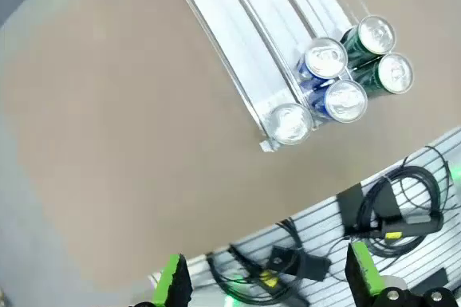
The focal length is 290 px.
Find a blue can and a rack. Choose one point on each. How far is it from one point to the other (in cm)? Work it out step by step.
Blue can: at (340, 101), depth: about 32.0 cm
Rack: at (259, 19), depth: about 43.3 cm
Offset across the image: about 18.9 cm
Depth offset = 43.3 - 32.0 = 11.3 cm
Distance = sqrt(offset across the image^2 + depth offset^2) = sqrt(18.9^2 + 11.3^2) = 22.0 cm
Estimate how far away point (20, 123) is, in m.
0.50
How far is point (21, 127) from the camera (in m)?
0.50
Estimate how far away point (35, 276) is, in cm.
160.9
